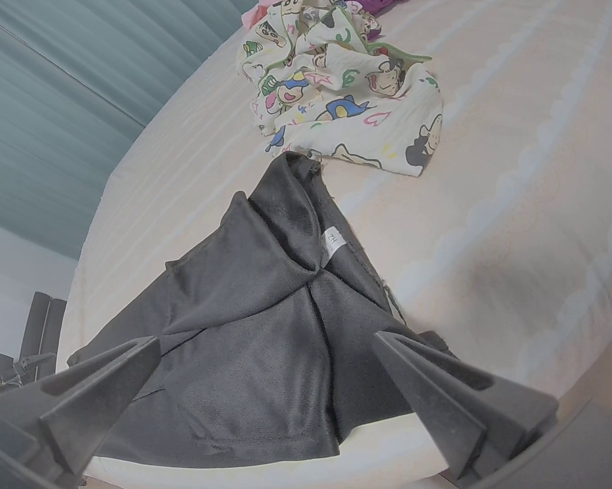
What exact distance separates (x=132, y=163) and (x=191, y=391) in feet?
3.10

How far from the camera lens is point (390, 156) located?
163 millimetres

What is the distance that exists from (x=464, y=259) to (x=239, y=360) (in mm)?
159

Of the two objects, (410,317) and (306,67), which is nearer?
(410,317)

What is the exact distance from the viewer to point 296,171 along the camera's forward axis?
7.78 inches

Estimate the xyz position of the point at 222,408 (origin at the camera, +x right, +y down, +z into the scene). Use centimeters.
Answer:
(-5.4, 11.8, 14.1)

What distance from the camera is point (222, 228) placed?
227 millimetres

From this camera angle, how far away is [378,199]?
17.0 cm

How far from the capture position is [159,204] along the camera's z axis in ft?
1.25

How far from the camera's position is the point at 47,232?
129.7cm

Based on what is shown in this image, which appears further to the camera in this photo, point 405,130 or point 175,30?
point 175,30

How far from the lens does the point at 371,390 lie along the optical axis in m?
0.11

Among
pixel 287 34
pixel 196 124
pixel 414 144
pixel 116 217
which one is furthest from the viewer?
pixel 116 217

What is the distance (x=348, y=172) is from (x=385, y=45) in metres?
0.11

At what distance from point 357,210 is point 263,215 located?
0.09m

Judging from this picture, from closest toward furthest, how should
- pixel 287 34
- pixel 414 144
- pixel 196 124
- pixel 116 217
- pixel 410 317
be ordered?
pixel 410 317 < pixel 414 144 < pixel 287 34 < pixel 196 124 < pixel 116 217

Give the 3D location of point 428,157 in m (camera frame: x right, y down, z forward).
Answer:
(0.091, -0.061, 0.157)

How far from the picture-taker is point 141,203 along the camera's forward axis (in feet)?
1.48

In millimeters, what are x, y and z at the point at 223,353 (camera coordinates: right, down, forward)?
(-60, 86, 165)

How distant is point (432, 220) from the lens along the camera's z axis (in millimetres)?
145

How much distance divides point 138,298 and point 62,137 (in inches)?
69.35

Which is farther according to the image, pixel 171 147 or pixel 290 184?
pixel 171 147

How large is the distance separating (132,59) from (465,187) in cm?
171.0
